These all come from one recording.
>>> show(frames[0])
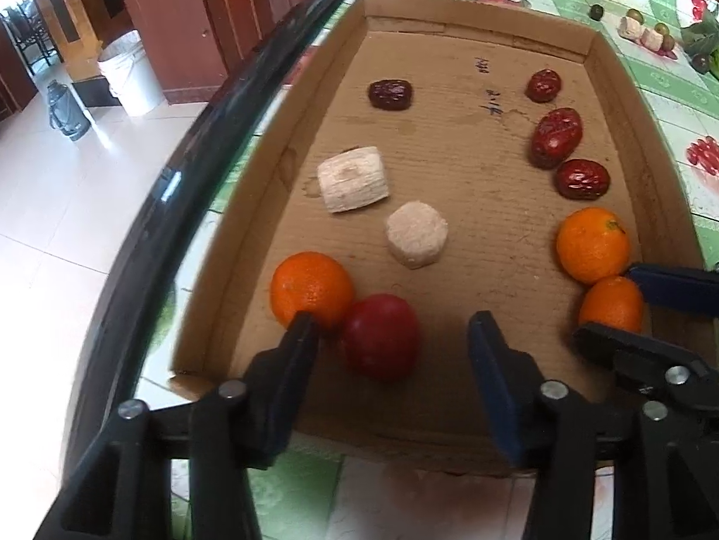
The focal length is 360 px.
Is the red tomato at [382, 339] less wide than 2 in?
Yes.

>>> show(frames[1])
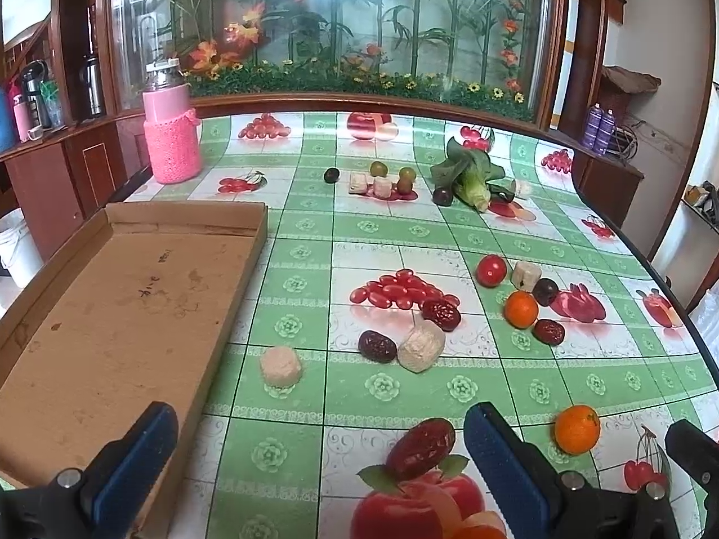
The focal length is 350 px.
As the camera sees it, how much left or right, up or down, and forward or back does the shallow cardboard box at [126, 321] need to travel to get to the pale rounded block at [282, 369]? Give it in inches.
Right by 5.3 in, down by 1.1 in, back by 1.5 in.

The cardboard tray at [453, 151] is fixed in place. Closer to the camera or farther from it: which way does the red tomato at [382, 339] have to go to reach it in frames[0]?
Farther.

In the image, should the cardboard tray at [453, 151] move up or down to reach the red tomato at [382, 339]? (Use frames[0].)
Down.

